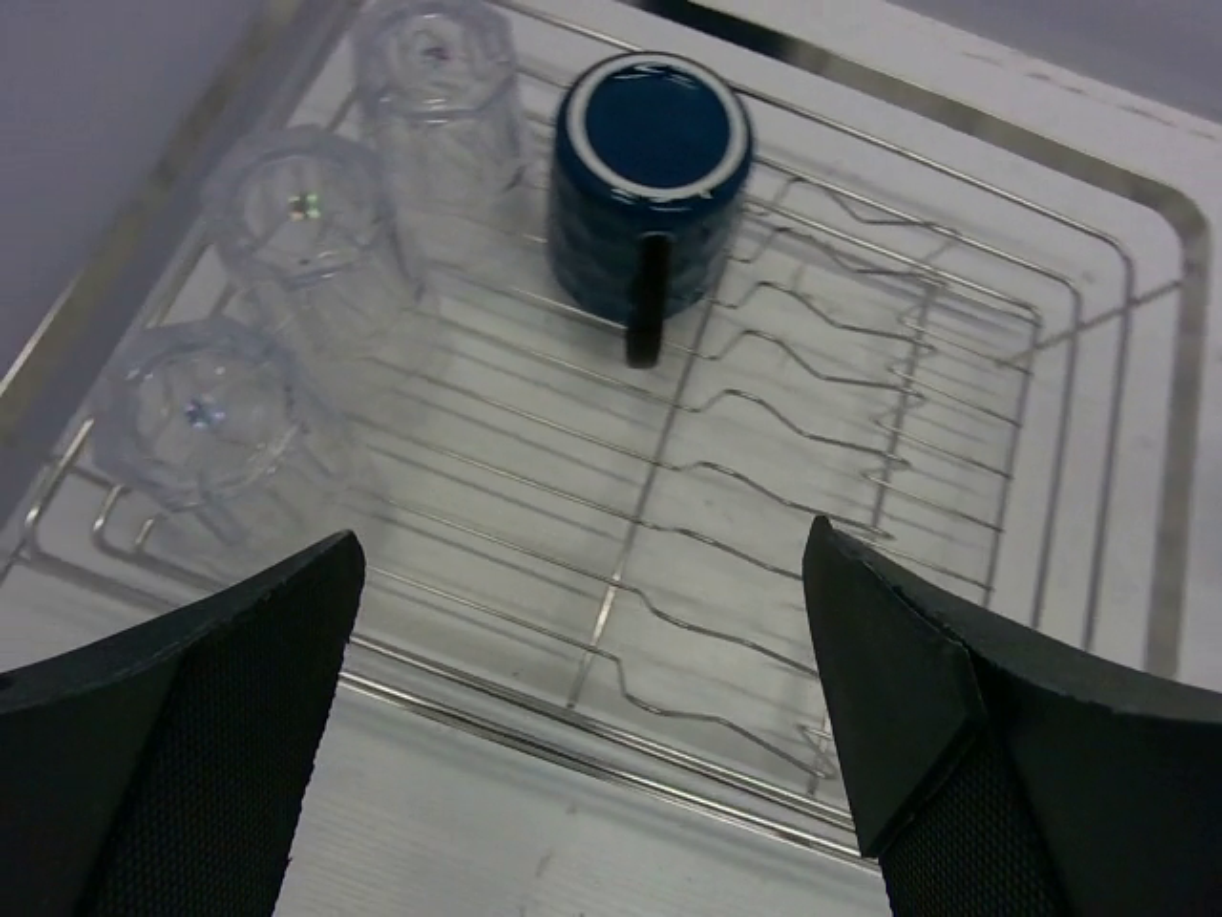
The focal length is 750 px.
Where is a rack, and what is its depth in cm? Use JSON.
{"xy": [583, 524], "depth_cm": 35.7}
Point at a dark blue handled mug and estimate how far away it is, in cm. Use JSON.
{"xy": [655, 142], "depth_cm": 29.1}
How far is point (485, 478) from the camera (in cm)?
35.8
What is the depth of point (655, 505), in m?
0.364
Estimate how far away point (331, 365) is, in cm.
31.6
